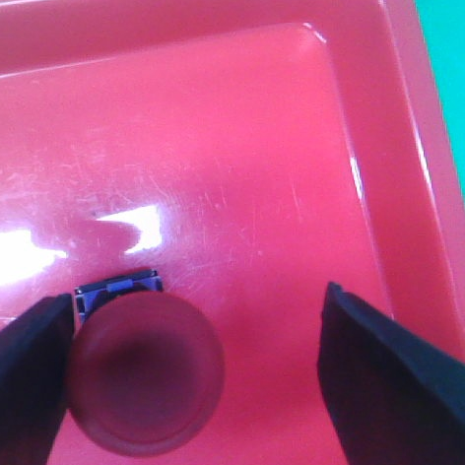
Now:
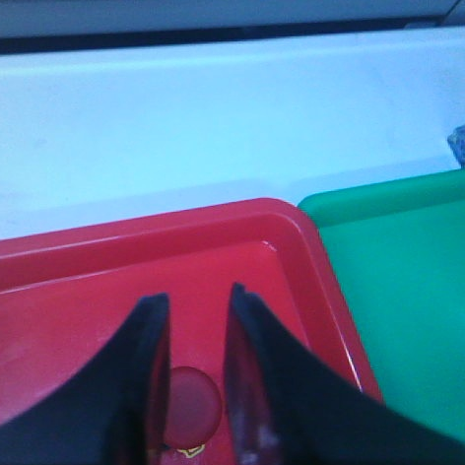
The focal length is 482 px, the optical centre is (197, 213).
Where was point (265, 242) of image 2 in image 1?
[308, 26]
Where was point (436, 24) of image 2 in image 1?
out of view
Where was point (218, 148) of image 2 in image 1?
out of view
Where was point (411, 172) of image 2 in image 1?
out of view
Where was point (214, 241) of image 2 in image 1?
[215, 22]
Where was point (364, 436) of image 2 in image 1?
on the gripper
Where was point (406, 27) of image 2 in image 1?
out of view
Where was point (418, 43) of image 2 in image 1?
out of view
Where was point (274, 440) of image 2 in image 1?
on the gripper
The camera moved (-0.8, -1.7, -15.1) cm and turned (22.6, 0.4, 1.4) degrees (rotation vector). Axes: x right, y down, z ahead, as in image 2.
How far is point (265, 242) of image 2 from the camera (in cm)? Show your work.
Same point in image 1: (308, 26)
Lens distortion: small
Corrected for the turn = (308, 26) rotated by (-22.6, -0.4, -1.4) degrees = (295, 222)
Parallax in x = 295 - 265 = 30 px
Pixels from centre = 295 - 197 = 98 px
Depth = (focal length * move right - pixels from centre * move ahead) / parallax = (482 * (-0.8) - 98 * (-15.1)) / 30 = (-385.6 - (-1479.8)) / 30 = 1094.2 / 30 = 36.5 cm
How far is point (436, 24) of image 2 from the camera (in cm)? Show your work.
Same point in image 1: out of view, so can't triangulate
Estimated depth ~ 52.7 cm
